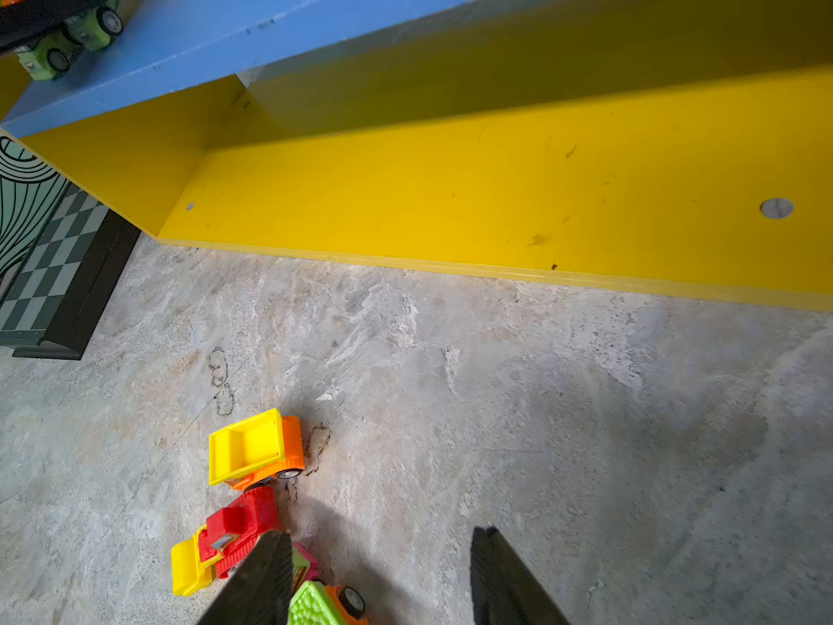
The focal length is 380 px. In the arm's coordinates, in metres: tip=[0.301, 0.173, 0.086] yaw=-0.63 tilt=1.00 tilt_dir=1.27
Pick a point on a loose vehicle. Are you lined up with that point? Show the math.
Loose vehicle: at (257, 446)
Where the gripper would land, going straight down: (462, 542)
Offset right in the picture ≈ -0.100 m
Offset up in the picture ≈ 0.041 m
Picture right, in the arm's axes = (cos(yaw), sin(yaw)) = (cos(-0.63), sin(-0.63)) = (0.808, -0.589)
Picture up, in the arm's axes = (-sin(yaw), cos(yaw)) = (0.589, 0.808)
Move = offset right × picture right + offset up × picture up = -0.100 × (0.808, -0.589) + 0.041 × (0.589, 0.808) = (-0.057, 0.092) m
Goal = tip + move = (0.301, 0.173) + (-0.057, 0.092) = (0.244, 0.265) m
Distance to move = √((-0.057)² + 0.092²) = 0.108 m
Lined up (within 0.02 m)? 0.108 ≥ 0.02, so no
